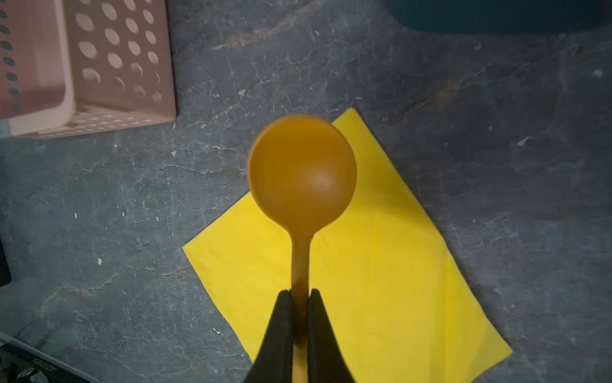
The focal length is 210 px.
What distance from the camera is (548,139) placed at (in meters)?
0.13

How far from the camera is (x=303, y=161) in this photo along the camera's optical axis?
77 mm

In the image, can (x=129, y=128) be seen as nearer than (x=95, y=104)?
No

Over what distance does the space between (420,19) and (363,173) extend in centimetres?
10.1

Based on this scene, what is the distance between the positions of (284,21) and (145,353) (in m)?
0.35

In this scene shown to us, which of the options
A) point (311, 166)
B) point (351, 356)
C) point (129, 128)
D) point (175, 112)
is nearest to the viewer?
point (311, 166)

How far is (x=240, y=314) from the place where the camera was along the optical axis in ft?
0.67

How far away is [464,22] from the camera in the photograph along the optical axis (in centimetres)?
13.5

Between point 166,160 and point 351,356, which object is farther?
point 166,160

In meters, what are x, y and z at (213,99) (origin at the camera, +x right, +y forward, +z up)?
(-0.077, 0.190, 0.070)

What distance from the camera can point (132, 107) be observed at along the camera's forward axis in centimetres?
15.6

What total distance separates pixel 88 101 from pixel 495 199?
0.865 ft

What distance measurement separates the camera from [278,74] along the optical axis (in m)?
0.17

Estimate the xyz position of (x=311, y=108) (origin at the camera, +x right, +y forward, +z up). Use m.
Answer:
(0.008, 0.169, 0.055)

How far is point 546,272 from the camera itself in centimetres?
13.8

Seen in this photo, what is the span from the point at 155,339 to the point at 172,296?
0.06 m

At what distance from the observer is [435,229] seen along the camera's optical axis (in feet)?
0.50

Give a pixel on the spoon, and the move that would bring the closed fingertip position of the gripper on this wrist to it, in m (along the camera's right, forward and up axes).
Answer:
(301, 172), offset (0.001, -0.015, 0.054)
